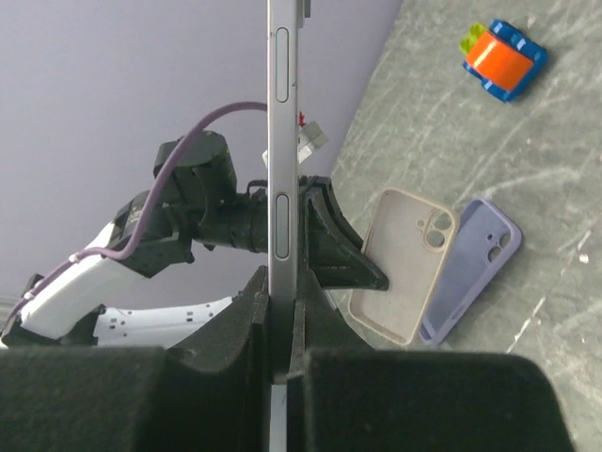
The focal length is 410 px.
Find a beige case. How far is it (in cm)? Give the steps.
Position in the image: (414, 223)
Opposite edges: (365, 254), (436, 280)
Size in the image = sqrt((436 - 365)^2 + (280 - 254)^2) = 76 px
Physical size: about 7.0 cm
Distance from the camera = focal length * physical size / size in the image = 410 * 7.0 / 76 = 37.8 cm
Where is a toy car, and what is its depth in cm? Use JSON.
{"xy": [505, 58], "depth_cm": 37.7}
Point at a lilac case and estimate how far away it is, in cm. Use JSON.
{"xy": [485, 245], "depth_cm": 39.6}
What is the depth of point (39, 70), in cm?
63.5
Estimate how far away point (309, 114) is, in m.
0.77
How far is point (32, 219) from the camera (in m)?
0.73
